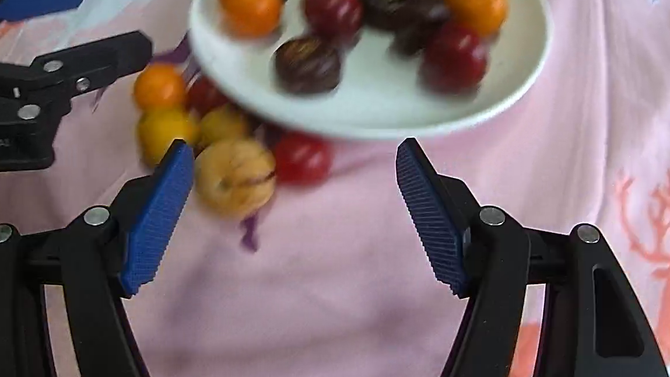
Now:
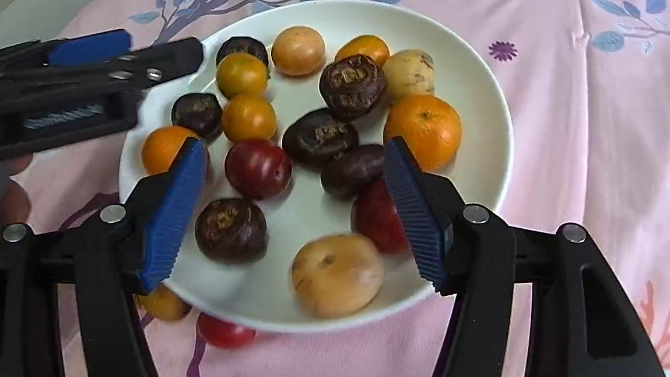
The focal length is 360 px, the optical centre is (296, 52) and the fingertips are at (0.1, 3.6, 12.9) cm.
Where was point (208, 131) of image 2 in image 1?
out of view
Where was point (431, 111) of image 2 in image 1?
out of view
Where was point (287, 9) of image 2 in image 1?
out of view
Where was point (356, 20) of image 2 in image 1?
out of view
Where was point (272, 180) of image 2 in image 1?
[347, 21]
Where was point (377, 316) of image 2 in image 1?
[453, 126]
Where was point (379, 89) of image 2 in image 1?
out of view
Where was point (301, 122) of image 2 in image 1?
out of view
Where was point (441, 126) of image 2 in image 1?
out of view
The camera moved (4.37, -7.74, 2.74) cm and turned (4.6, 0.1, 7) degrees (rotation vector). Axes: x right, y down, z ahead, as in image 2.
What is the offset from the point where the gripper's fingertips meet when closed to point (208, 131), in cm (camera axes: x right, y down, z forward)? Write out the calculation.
Match in image 1: out of view, so can't triangulate
Depth by eye ≈ 24.8 cm
Right of the camera ≈ -6.3 cm
Down from the camera ≈ 5.6 cm
Offset = (right, down, depth) − fingertips = (-6.3, 5.6, 24.8) − (0.1, 3.6, 12.9) = (-6.4, 2.0, 11.9) cm
Between the fingers? no
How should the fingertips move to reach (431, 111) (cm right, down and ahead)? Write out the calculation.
Match in image 1: out of view, so can't triangulate
Depth by eye ≈ 18.6 cm
Right of the camera ≈ 7.4 cm
Down from the camera ≈ 3.3 cm
Offset = (right, down, depth) − fingertips = (7.4, 3.3, 18.6) − (0.1, 3.6, 12.9) = (7.3, -0.3, 5.7) cm
Between the fingers? no
